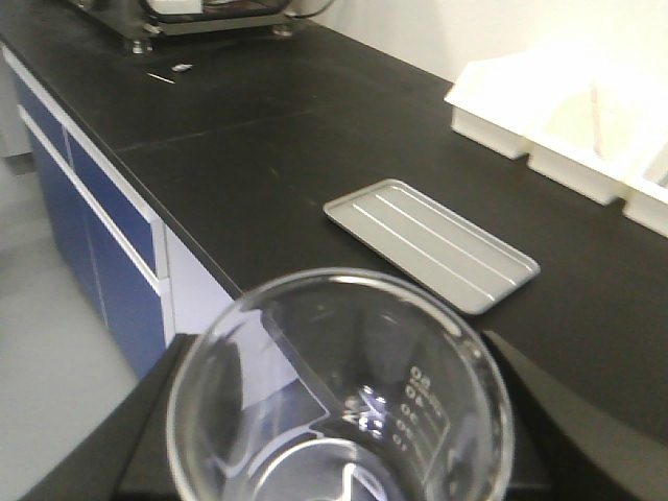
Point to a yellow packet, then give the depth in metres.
There isn't a yellow packet in this view.
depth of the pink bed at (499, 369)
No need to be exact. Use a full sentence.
This image doesn't seem to have a pink bed in it.
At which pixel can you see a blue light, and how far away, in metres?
I don't see a blue light.
